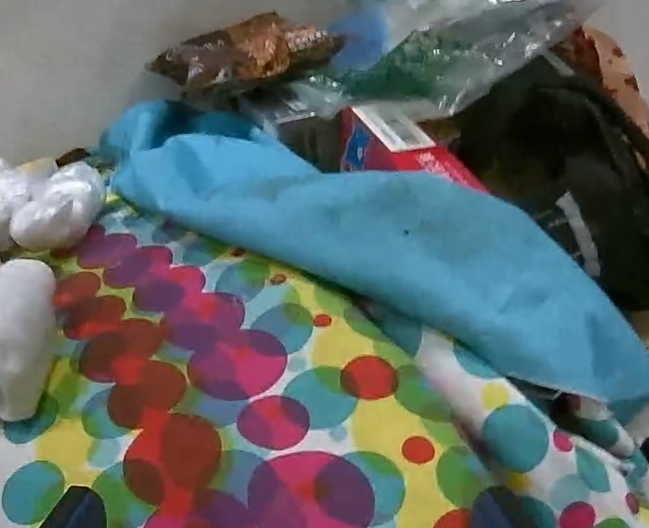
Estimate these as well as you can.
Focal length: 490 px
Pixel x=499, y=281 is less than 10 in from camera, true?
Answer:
Yes
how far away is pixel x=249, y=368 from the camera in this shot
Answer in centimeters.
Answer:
Looks like 16.1 cm.
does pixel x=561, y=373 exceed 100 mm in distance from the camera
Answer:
Yes
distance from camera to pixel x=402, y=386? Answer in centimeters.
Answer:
Estimated at 14.9 cm.
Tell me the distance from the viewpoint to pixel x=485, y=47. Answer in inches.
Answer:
Pixel x=485, y=47 sits about 9.2 in away.
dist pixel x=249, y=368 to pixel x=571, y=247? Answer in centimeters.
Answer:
15.5 cm
